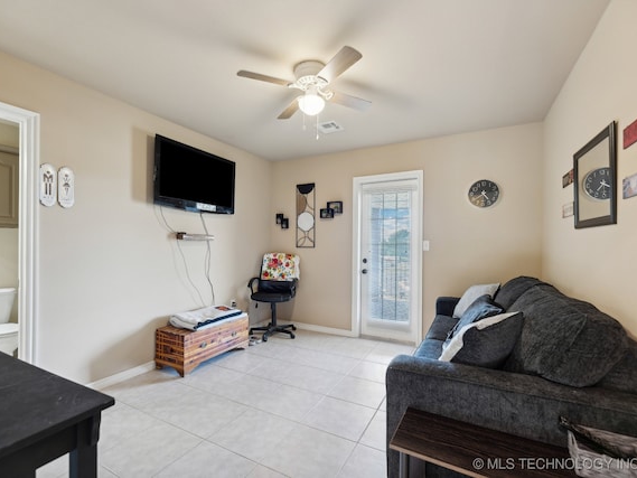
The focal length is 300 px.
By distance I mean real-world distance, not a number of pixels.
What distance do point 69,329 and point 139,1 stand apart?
2330 mm

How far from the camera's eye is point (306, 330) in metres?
4.21

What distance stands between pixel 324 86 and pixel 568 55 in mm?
1613

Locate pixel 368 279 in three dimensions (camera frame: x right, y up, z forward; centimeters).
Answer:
(67, -53, 392)

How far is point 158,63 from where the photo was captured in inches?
81.7

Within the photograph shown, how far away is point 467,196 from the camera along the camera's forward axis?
333 cm

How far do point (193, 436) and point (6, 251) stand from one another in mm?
2965

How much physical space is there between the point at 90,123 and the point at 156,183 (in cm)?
67

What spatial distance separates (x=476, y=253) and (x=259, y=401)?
8.73 ft

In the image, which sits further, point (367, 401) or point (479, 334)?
point (367, 401)

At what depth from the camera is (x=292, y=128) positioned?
3.24 meters

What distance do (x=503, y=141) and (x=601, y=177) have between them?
69.7 inches

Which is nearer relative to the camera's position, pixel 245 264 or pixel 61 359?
pixel 61 359

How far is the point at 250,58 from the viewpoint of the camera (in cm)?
201

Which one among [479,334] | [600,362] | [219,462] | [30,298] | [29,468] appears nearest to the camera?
[29,468]

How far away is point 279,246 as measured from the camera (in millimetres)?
4495

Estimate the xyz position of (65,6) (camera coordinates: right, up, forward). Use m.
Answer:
(-1.35, 1.24, 1.57)

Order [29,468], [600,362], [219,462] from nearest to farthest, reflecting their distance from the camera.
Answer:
[29,468], [600,362], [219,462]

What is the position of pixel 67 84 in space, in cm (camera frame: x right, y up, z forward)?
(-195, 120, 230)

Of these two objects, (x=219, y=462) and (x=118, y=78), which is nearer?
(x=219, y=462)

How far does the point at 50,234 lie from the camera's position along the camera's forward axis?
7.22 ft

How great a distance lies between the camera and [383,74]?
219 centimetres

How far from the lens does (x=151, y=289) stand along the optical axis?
2.90 meters
